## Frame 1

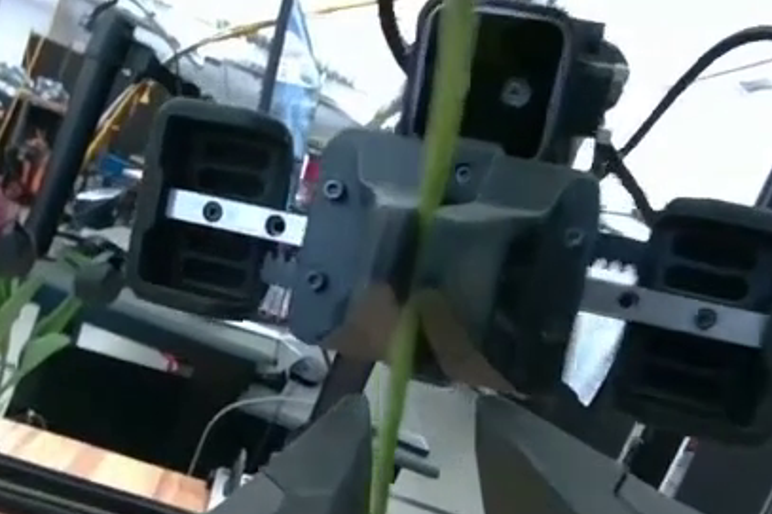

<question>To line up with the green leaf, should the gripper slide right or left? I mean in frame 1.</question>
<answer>left</answer>
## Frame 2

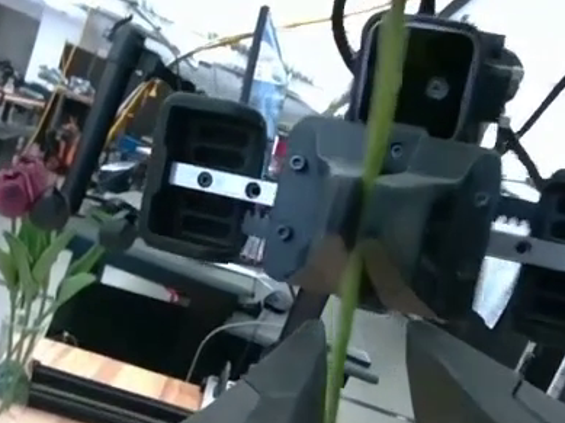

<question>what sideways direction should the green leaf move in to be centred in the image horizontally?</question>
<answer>right</answer>
